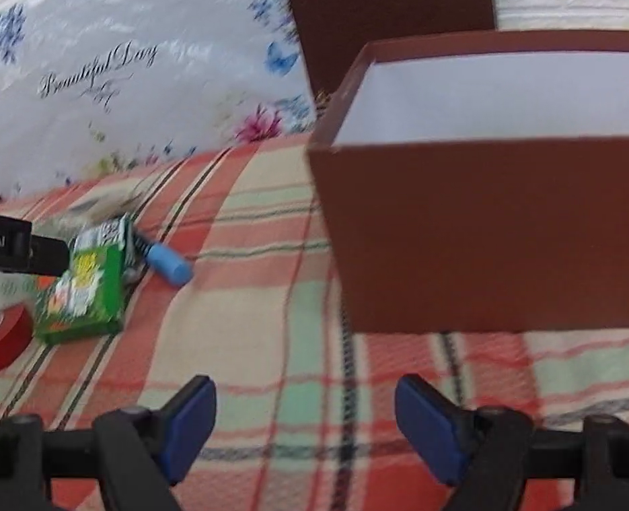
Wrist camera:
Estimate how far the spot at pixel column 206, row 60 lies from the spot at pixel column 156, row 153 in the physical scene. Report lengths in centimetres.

Somewhere around 13 centimetres.

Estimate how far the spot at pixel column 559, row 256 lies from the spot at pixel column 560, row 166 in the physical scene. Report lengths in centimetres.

Somewhere around 4 centimetres.

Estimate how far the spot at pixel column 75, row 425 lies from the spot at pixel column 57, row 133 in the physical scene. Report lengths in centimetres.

Somewhere around 45 centimetres.

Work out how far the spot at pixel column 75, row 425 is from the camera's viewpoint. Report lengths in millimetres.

Maybe 226 millimetres.

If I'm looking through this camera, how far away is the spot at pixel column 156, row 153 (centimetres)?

It's 56 centimetres away.

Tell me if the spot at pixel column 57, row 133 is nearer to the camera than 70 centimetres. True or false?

true

